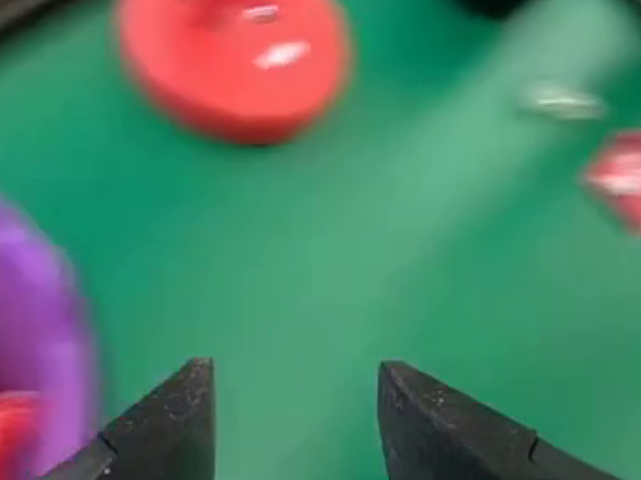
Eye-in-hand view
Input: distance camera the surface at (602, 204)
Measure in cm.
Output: 51.7 centimeters
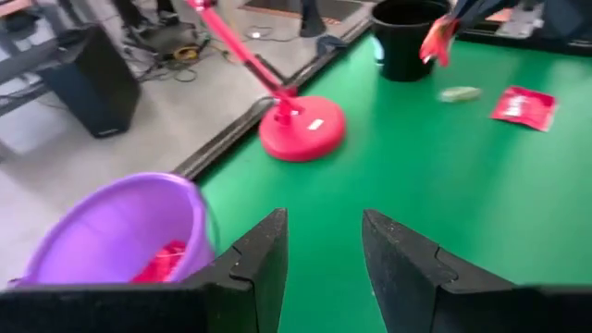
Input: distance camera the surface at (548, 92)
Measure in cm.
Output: 48.8 centimeters
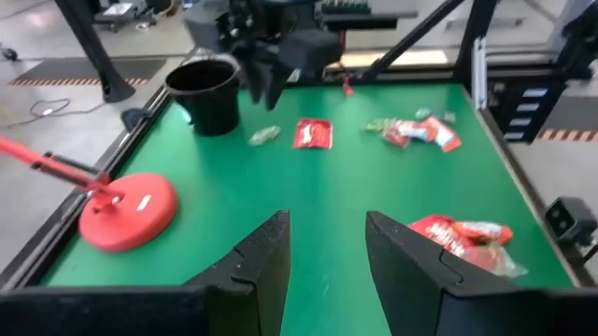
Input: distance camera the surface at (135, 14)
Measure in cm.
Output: 381.2 centimeters
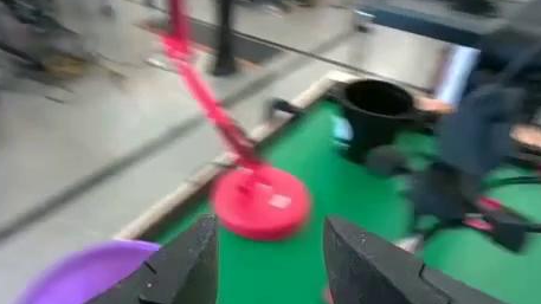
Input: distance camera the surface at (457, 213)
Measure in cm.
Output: 39.5 centimeters
